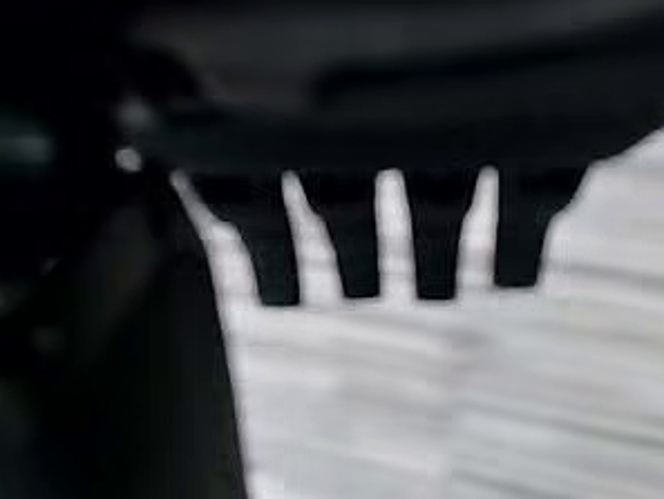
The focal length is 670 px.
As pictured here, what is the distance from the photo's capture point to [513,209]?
0.12 m

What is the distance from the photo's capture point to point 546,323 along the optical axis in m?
0.61

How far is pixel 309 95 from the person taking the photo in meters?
0.07

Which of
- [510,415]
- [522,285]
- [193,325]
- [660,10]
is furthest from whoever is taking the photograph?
[510,415]

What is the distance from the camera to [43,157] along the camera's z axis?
7.8 cm

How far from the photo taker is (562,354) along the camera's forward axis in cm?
59.1

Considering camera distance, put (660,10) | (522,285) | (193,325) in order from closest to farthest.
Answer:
(660,10), (193,325), (522,285)

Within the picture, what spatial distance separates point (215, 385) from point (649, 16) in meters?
0.07

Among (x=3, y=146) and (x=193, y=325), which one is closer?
(x=3, y=146)

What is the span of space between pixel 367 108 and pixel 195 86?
1.7 centimetres

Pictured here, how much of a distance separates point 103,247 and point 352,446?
23.18 inches

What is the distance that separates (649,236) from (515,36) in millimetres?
602

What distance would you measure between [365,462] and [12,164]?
0.59 meters

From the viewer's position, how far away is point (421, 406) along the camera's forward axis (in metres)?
0.63

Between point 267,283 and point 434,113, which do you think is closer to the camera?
point 434,113

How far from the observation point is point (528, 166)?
8.0 centimetres

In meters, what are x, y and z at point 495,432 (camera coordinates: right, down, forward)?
(0.149, 0.168, 0.592)

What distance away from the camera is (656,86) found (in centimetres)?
6.6

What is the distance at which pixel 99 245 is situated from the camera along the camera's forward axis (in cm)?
8.4

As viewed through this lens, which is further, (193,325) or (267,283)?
(267,283)

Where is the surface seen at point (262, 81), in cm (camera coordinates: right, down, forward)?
(-0.6, -1.6, 6.9)

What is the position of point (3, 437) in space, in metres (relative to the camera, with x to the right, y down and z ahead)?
(-0.035, 0.021, 0.078)

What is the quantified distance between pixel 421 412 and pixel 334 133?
58.0cm
